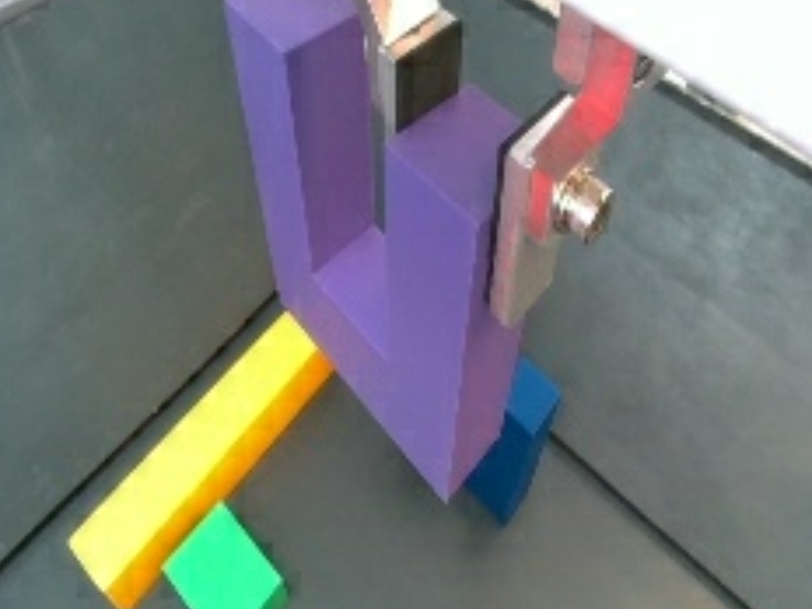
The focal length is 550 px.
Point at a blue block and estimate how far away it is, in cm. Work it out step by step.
Location: (505, 474)
Edge pixels: (487, 509), (545, 377)
Size in pixels = sqrt((545 - 487)**2 + (509 - 377)**2) = 144 px
Real size ~ 9.9 cm
Depth = focal length * real size / size in pixels = 550 * 9.9 / 144 = 37.8 cm
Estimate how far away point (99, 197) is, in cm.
38.2
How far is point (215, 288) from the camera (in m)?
0.437
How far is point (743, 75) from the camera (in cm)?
6.5
